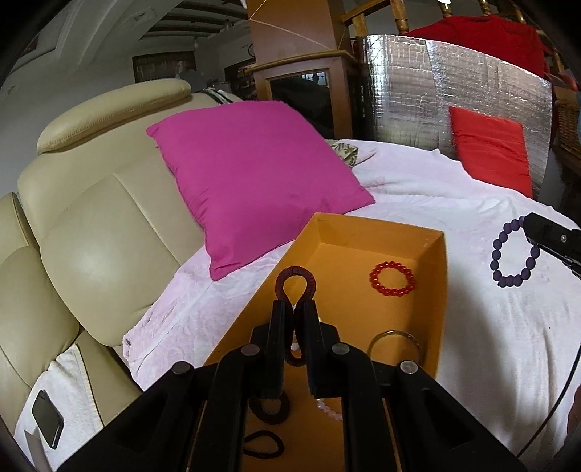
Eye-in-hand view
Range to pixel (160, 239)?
14.2 inches.
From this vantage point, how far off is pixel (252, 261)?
15.0 inches.
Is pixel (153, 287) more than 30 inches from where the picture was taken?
Nope.
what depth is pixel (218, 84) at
140.4 inches.
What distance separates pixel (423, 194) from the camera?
19.9 inches.
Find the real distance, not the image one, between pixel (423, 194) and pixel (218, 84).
192.4 inches.
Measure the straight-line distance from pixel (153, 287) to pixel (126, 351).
5.1 inches.
